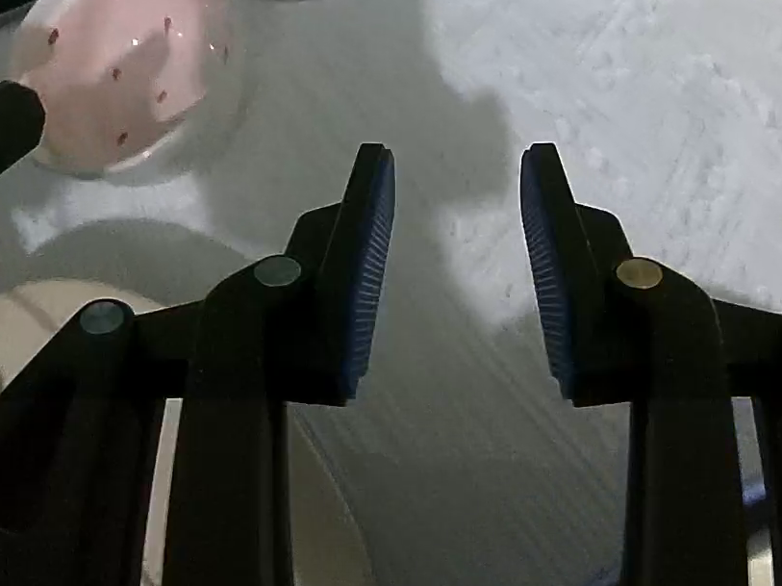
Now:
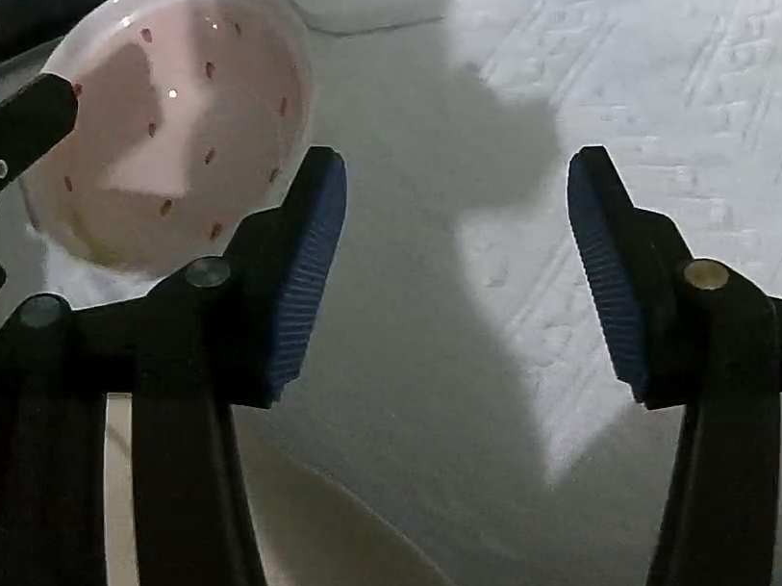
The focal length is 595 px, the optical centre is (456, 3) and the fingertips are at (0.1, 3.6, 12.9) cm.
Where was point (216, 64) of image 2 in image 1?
[173, 19]
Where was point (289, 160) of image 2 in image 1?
[227, 102]
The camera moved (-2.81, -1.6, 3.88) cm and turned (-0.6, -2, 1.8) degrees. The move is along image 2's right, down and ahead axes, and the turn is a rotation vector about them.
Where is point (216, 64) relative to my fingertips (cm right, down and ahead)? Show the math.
In image 1: (173, 19)
Lens distortion: noticeable, but triangulation still works here
Without the rotation = (173, 19) rotated by (0.6, 2, -1.8) degrees = (199, 21)
Parallax in y = 21 - 64 = -43 px
Pixels from centre = 21 - 3 = 18 px
Depth = (focal length × move down - pixels from centre × move ahead) / parallax = (595 × (-1.6) - 18 × 3.88) / (-43) = (-952 - 69.84) / (-43) = -1021.84 / (-43) = 23.8 cm
Right of the camera ≈ -10.2 cm
Down from the camera ≈ 2.6 cm
Offset = (right, down, depth) - fingertips = (-10.2, 2.6, 23.8) - (0.1, 3.6, 12.9) = (-10.3, -1.0, 10.9) cm
If I closed now, would that point be between the fingertips? no
